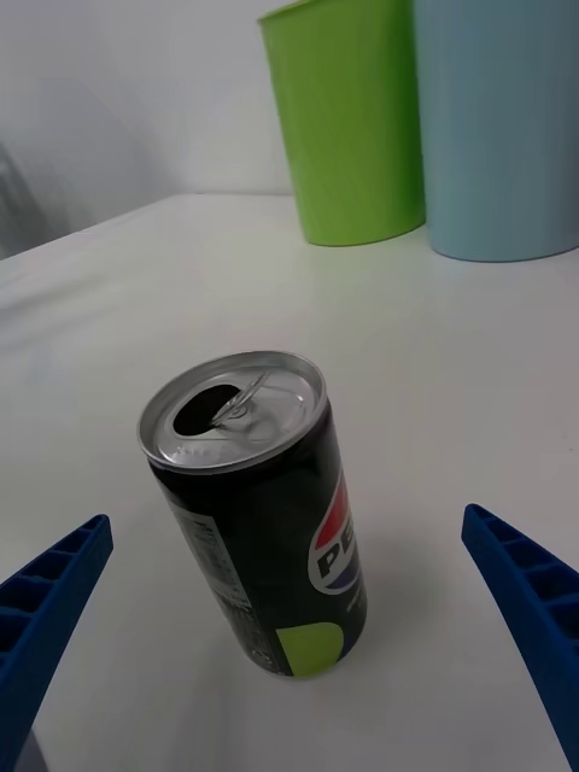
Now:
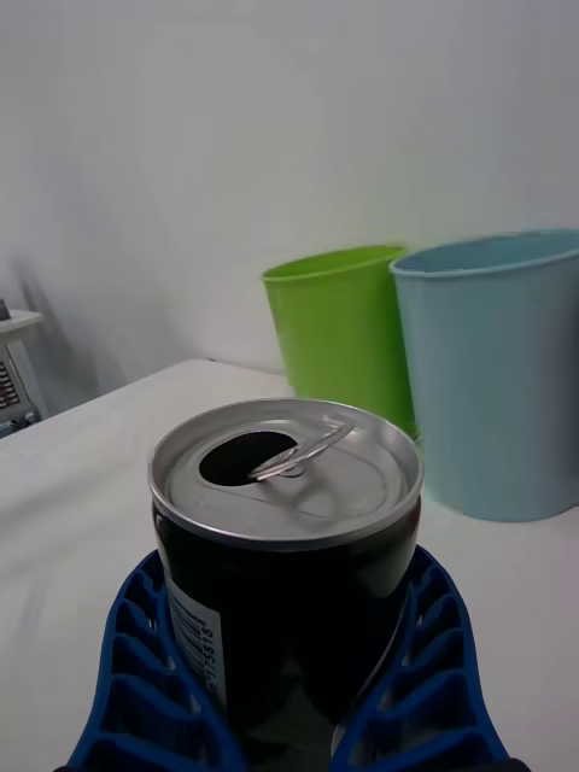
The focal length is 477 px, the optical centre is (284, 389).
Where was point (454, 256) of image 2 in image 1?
out of view
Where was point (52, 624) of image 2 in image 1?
[58, 374]
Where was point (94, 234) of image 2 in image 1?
[54, 55]
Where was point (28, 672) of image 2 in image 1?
[40, 404]
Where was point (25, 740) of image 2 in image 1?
[47, 441]
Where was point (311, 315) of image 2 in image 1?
[314, 51]
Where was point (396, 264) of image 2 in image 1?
out of view
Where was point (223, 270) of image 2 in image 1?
[206, 72]
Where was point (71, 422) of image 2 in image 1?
[53, 250]
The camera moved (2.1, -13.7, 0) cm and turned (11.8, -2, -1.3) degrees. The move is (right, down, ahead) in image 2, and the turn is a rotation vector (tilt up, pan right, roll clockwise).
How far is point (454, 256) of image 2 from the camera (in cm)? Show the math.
Match in image 1: out of view, so can't triangulate
Depth by eye ≈ 46.7 cm
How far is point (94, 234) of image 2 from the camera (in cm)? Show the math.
Match in image 1: (54, 55)
Lens distortion: too large to triangulate
Depth by eye ≈ 122.9 cm
